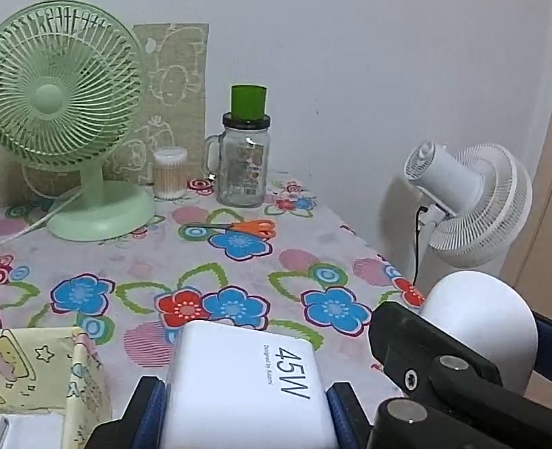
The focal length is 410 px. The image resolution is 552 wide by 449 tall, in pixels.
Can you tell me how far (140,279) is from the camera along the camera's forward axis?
46.3cm

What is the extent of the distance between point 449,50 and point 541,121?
50.3 centimetres

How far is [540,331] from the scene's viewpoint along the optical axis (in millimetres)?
120

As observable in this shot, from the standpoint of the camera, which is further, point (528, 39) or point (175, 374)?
point (528, 39)

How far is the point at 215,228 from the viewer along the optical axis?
585 millimetres

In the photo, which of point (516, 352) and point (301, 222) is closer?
point (516, 352)

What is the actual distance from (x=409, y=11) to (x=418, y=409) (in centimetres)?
88.6

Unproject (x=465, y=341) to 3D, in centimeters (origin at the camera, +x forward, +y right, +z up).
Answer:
(11.2, 5.8, -3.3)

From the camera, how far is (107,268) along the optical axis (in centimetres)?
47.5

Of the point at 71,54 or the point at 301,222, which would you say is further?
the point at 301,222

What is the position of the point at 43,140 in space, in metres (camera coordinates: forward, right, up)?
(0.421, -0.266, 0.106)

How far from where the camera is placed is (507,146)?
42.44 inches

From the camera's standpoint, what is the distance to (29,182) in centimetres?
60.9

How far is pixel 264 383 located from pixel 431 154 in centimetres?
75.9

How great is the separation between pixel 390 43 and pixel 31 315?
2.618 ft

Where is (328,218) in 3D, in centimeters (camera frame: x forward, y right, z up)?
(64.7, 8.3, 1.0)

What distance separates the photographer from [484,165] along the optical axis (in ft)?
2.673

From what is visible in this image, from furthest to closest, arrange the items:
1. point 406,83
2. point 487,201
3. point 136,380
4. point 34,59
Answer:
point 406,83
point 487,201
point 34,59
point 136,380

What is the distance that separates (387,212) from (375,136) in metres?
0.211

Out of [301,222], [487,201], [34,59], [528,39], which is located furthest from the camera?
[528,39]

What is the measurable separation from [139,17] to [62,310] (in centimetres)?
46.3

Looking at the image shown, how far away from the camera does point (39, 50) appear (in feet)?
1.218

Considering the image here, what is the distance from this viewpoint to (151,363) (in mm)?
350
